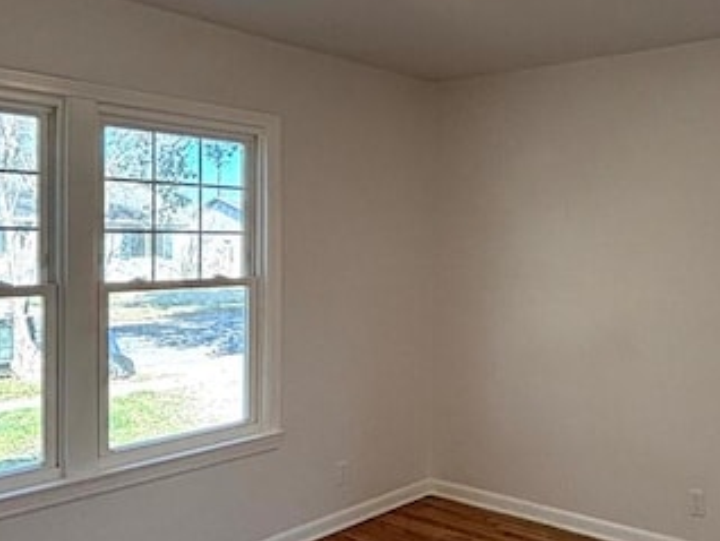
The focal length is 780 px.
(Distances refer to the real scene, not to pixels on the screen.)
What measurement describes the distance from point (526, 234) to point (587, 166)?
0.54 metres

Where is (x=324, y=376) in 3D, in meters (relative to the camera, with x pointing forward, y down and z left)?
(4.26, 0.56, 0.16)

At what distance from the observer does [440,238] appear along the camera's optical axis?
15.7ft

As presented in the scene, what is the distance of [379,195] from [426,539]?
189cm

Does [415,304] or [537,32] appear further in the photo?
[415,304]

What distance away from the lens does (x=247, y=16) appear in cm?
354

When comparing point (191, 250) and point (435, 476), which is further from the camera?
point (435, 476)

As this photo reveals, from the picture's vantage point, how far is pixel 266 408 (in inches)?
158

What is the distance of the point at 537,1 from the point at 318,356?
2.14m

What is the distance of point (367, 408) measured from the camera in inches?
177

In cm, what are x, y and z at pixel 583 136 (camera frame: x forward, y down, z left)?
(400, -72, -119)

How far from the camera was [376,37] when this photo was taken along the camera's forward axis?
3755 mm

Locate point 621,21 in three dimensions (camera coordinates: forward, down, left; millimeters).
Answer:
(3242, -1098, -1147)

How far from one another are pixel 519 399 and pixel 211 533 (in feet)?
5.71

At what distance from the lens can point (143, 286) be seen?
11.8 ft

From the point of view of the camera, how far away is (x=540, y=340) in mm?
4262

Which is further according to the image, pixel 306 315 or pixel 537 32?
pixel 306 315

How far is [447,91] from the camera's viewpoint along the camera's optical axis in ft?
15.4

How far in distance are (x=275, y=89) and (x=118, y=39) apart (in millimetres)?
780

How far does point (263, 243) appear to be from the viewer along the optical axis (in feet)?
13.0

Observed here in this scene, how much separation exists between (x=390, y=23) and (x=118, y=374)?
1923mm
